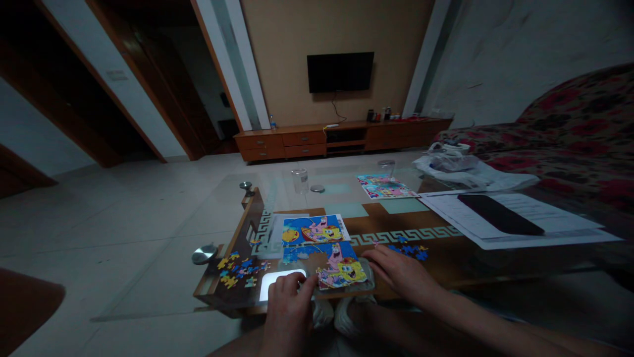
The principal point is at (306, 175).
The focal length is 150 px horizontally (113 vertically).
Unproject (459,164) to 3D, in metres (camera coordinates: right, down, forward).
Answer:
(0.547, -0.054, 0.552)

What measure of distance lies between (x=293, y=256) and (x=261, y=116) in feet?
6.235

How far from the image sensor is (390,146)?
1.870 m

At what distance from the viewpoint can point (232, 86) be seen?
5.082 ft

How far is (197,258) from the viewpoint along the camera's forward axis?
1.166 ft

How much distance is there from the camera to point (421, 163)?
0.677m

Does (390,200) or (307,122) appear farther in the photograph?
(307,122)

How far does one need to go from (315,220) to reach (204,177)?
1704 mm

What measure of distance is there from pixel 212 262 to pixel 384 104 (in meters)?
2.469

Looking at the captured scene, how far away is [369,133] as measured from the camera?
5.504 feet

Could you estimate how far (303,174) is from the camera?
20.61 inches

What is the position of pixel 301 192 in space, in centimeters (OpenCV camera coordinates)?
(-1.9, 8.1, 58.6)

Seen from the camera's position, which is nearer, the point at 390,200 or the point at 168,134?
the point at 390,200

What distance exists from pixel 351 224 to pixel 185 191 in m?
1.482

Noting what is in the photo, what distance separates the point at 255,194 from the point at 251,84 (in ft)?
5.274

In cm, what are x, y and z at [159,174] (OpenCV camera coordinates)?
(-172.4, -2.5, 181.5)

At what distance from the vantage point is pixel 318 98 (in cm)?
177.0

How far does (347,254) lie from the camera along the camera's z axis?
332 mm

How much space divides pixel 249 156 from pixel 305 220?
151.7 centimetres

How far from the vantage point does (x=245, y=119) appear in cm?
176.1
